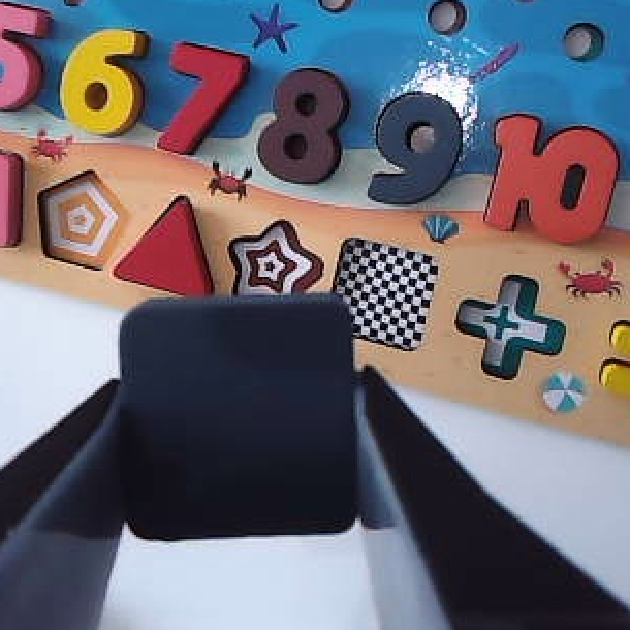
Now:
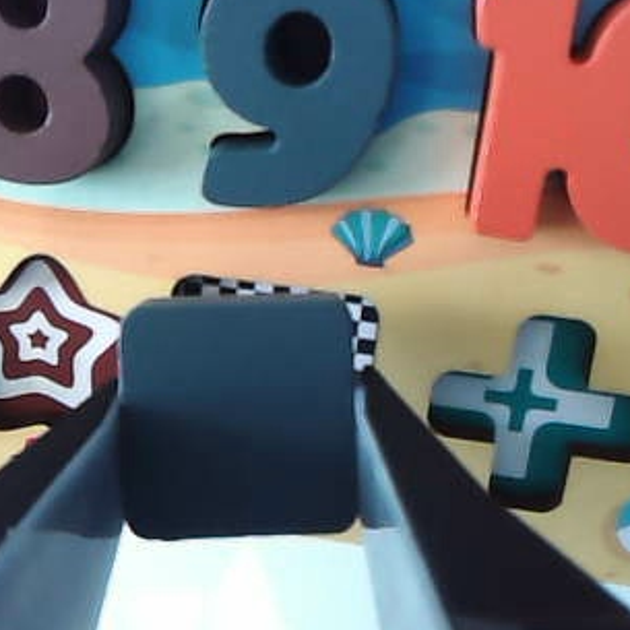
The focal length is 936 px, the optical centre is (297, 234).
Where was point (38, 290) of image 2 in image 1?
[274, 241]
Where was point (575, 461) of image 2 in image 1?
[525, 353]
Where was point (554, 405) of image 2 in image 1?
[517, 327]
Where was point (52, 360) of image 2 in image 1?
[274, 278]
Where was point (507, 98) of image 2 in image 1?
[505, 168]
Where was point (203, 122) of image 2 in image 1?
[371, 166]
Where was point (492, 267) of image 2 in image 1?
[493, 248]
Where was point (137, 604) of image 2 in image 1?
hidden
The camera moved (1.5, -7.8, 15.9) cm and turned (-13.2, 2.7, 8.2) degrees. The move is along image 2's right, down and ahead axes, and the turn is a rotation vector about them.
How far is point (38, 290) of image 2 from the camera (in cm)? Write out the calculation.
Match in image 1: (274, 241)
Lens distortion: small
With the camera's turn undone = (274, 241) rotated by (13.2, -2.7, -8.2) degrees = (214, 29)
Disparity in y = 29 - 290 = -261 px
Pixels from centre = 29 - 234 = -205 px
Depth = (focal length · move down - pixels from centre · move ahead) / disparity = (936 · (-7.8) - (-205) · 15.9) / (-261) = (-7300.8 - (-3259.5)) / (-261) = -4041.3 / (-261) = 15.5 cm
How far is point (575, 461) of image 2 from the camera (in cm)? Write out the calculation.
Match in image 1: (525, 353)
Lens distortion: small
With the camera's turn undone = (525, 353) rotated by (13.2, -2.7, -8.2) degrees = (478, 107)
Disparity in y = 107 - 461 = -354 px
Pixels from centre = 107 - 234 = -127 px
Depth = (focal length · move down - pixels from centre · move ahead) / disparity = (936 · (-7.8) - (-127) · 15.9) / (-354) = (-7300.8 - (-2019.3)) / (-354) = -5281.5 / (-354) = 14.9 cm
